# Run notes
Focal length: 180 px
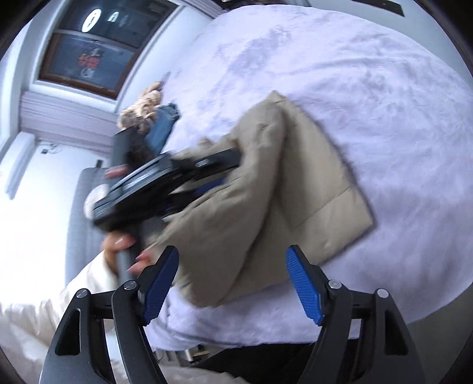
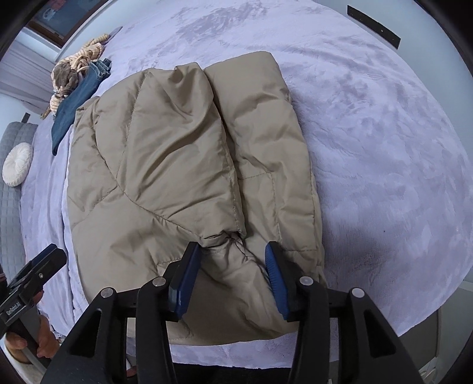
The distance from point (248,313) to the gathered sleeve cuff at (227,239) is 2.1 inches.
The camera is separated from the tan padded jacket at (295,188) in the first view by 8.1 inches.
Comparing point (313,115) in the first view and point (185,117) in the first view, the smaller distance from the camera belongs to point (313,115) in the first view.
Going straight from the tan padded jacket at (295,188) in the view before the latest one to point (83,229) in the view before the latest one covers 69.6 inches.
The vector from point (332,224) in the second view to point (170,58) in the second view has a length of 17.2 inches.
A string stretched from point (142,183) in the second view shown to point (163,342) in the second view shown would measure 4.2 inches.
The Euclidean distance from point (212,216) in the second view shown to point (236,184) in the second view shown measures 1.1 inches.
